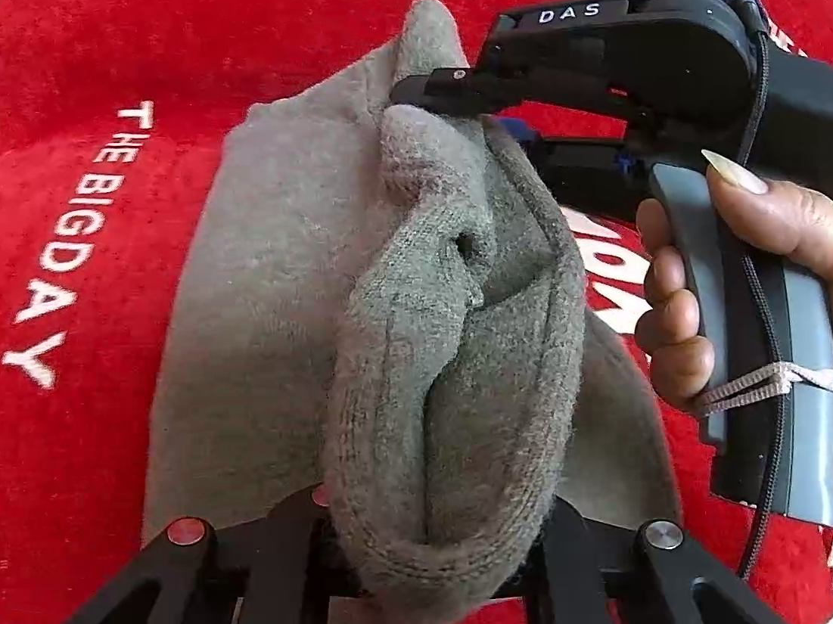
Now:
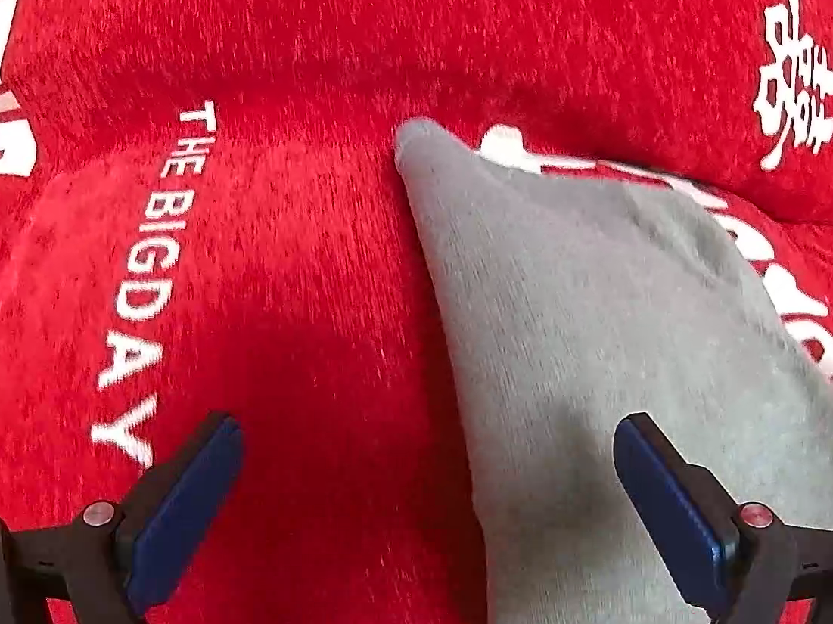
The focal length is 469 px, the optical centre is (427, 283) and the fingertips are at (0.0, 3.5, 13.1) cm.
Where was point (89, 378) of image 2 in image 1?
[10, 315]
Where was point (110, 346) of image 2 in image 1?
[32, 290]
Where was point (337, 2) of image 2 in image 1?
[265, 24]
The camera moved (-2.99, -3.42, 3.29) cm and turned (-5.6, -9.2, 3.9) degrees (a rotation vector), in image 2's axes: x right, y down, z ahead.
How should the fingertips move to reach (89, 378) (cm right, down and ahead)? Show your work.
Match in image 1: (10, 315)
Lens distortion: noticeable, but triangulation still works here
Without the rotation = (10, 315) rotated by (5.6, 9.2, -3.9) degrees = (131, 291)
Disparity in y = 291 − 378 = -87 px
Pixels from centre = 291 − 283 = 8 px
Depth = (focal length × move down − pixels from centre × move ahead) / disparity = (469 × (-3.42) − 8 × 3.29) / (-87) = (-1603.98 − 26.32) / (-87) = -1630.3 / (-87) = 18.7 cm
Right of the camera ≈ -17.0 cm
Down from the camera ≈ 4.7 cm
From the fingertips = (right, down, depth) − fingertips = (-17.0, 4.7, 18.7) − (0.0, 3.5, 13.1) = (-17.0, 1.2, 5.6) cm
Would the fingertips close on that exact spot? no
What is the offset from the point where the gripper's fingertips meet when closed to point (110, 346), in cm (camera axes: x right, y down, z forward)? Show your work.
Match in image 1: (32, 290)
Lens distortion: noticeable, but triangulation still works here
Without the rotation = (32, 290) rotated by (5.6, 9.2, -3.9) degrees = (146, 267)
Disparity in y = 267 − 346 = -79 px
Pixels from centre = 267 − 283 = -16 px
Depth = (focal length × move down − pixels from centre × move ahead) / disparity = (469 × (-3.42) − (-16) × 3.29) / (-79) = (-1603.98 − (-52.64)) / (-79) = -1551.34 / (-79) = 19.6 cm
Right of the camera ≈ -16.0 cm
Down from the camera ≈ 3.1 cm
From the fingertips = (right, down, depth) − fingertips = (-16.0, 3.1, 19.6) − (0.0, 3.5, 13.1) = (-16.0, -0.4, 6.5) cm
Would the fingertips close on that exact spot? no
